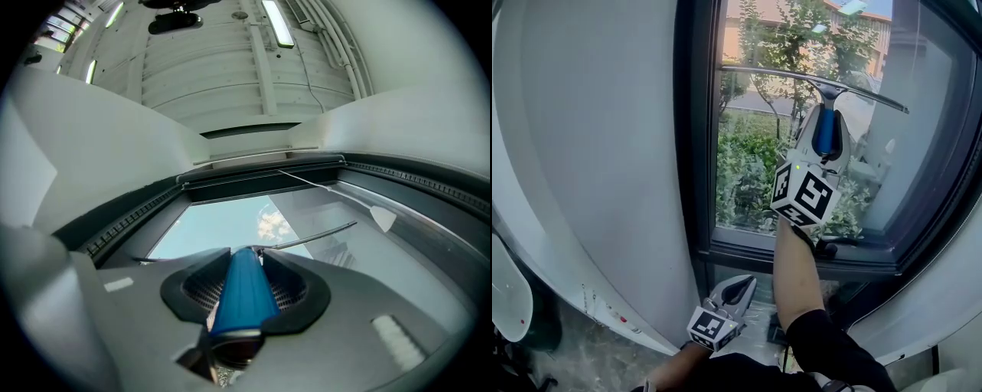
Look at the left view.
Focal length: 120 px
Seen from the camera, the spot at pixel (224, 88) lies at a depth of 1095 millimeters.
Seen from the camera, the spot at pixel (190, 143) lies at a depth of 588 millimeters.
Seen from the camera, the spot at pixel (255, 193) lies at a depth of 435 millimeters.
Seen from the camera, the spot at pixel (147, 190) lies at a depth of 250 millimeters.
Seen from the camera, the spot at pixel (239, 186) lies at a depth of 399 millimeters.
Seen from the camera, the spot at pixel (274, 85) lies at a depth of 1142 millimeters.
